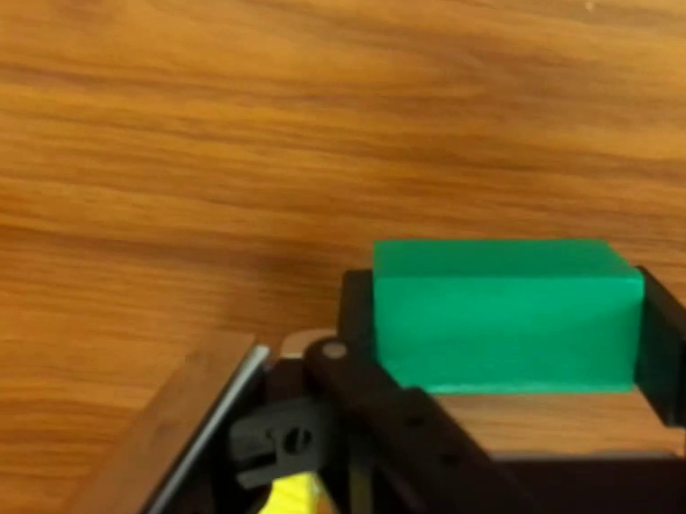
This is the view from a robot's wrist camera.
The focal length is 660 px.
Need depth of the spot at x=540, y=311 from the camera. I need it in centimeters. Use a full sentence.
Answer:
The z-distance from the camera to the spot at x=540, y=311 is 14.3 cm.
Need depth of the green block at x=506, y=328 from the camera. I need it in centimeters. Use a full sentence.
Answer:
The z-distance from the camera to the green block at x=506, y=328 is 14.5 cm.
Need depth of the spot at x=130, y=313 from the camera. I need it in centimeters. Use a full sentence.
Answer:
The z-distance from the camera to the spot at x=130, y=313 is 21.6 cm.
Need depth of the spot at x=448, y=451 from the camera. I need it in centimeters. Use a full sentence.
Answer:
The z-distance from the camera to the spot at x=448, y=451 is 8.8 cm.
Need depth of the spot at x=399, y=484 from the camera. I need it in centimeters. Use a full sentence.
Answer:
The z-distance from the camera to the spot at x=399, y=484 is 8.6 cm.
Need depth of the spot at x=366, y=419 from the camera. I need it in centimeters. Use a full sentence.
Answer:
The z-distance from the camera to the spot at x=366, y=419 is 9.5 cm.
